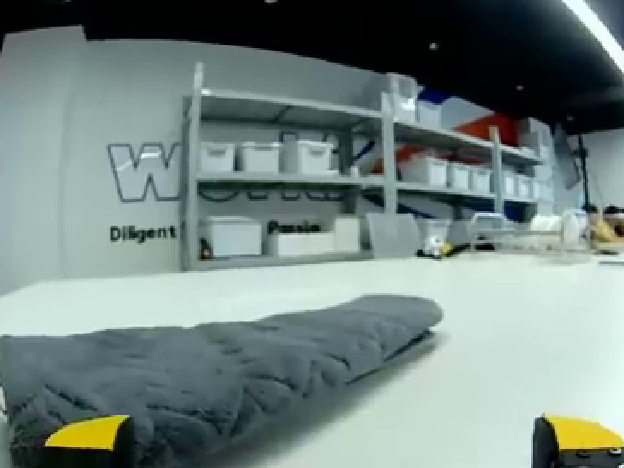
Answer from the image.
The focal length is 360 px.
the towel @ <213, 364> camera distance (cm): 16.8
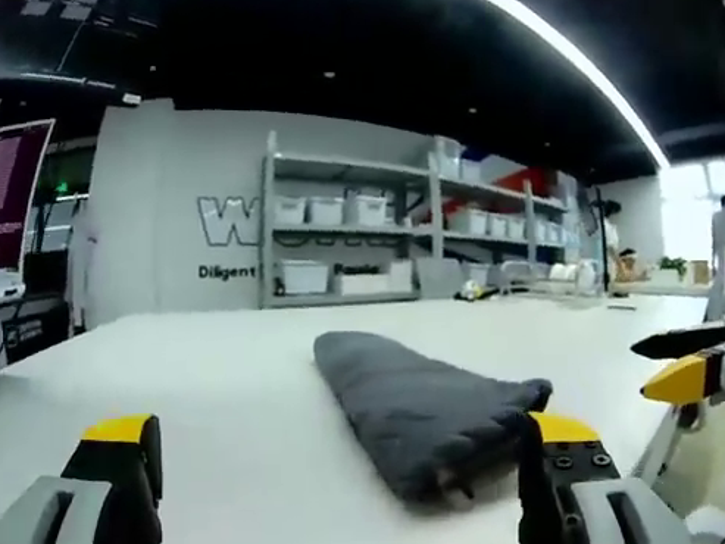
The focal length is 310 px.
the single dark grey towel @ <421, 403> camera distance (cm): 20.8
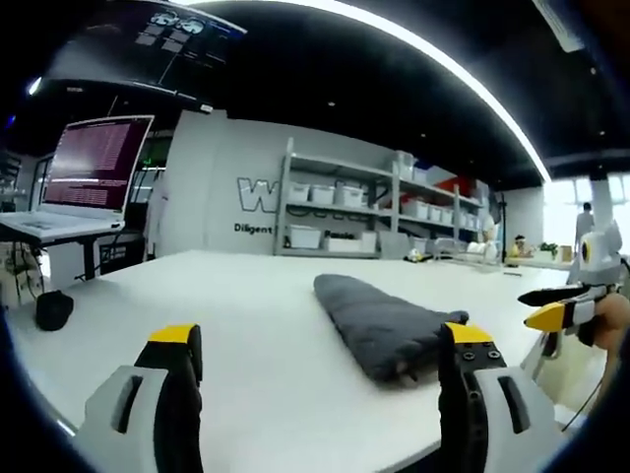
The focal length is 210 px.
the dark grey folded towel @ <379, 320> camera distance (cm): 22.2
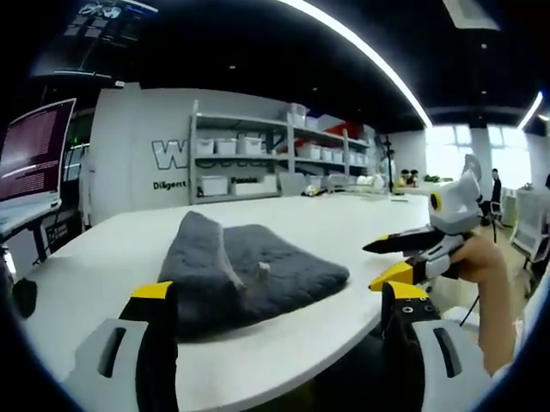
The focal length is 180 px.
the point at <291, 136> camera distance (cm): 272.6
